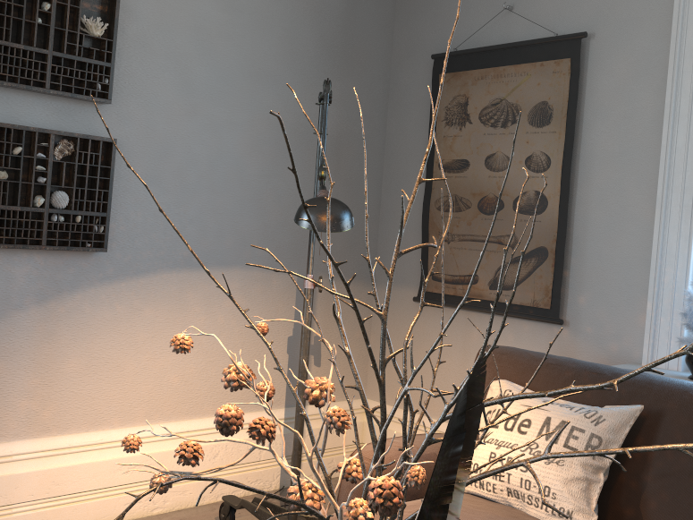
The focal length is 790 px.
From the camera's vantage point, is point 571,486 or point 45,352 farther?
point 45,352

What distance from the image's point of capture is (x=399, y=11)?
3.85m

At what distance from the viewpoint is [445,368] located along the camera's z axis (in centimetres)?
357

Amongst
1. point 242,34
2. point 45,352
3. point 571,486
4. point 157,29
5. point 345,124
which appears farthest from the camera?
point 345,124

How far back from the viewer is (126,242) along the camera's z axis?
3.02 metres

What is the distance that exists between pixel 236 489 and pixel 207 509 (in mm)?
192

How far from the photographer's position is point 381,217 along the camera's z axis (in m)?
3.90

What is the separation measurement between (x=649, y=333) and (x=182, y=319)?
178 cm

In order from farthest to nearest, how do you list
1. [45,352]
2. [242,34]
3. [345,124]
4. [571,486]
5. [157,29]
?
[345,124] > [242,34] > [157,29] > [45,352] > [571,486]

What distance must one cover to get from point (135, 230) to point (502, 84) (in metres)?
1.62

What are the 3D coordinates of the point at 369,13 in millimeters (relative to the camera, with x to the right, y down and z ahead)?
(110, -1165, 3756)

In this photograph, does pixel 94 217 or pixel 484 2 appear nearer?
pixel 94 217

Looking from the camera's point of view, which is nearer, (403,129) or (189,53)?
(189,53)

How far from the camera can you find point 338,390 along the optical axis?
150 inches

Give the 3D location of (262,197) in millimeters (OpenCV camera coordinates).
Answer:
(-363, -270, 3423)

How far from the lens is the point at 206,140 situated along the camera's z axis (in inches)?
127

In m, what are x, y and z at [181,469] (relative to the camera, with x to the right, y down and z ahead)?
(-0.67, 0.85, 3.21)

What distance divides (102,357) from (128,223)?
1.69 feet

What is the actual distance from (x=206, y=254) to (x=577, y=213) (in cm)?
150

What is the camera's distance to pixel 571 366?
2.45 metres

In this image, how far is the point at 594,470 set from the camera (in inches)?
84.4

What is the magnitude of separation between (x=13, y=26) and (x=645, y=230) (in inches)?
91.2

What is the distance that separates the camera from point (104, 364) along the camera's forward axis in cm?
300
